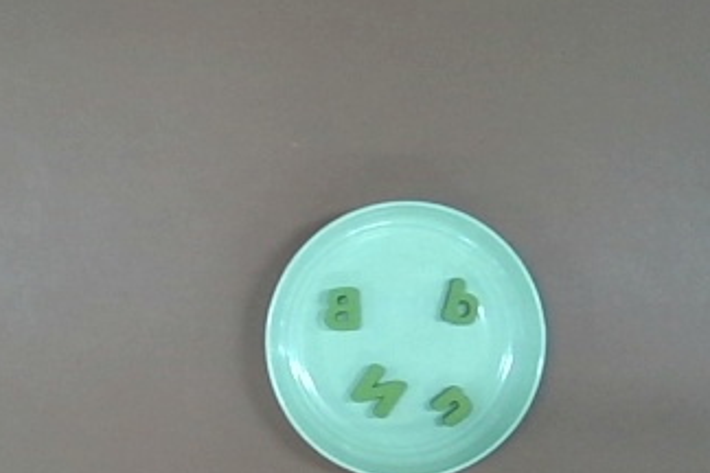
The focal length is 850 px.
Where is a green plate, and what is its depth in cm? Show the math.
Pixel: (413, 294)
Edge pixels: (266, 341), (544, 341)
Size in pixels = 544 − 266 = 278 px
True size ≈ 19.9 cm
Distance = focal length × true size ÷ size in pixels = 850 × 19.9 ÷ 278 = 60.8 cm
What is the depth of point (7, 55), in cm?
61.9
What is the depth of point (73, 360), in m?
0.628
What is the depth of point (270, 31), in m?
0.621
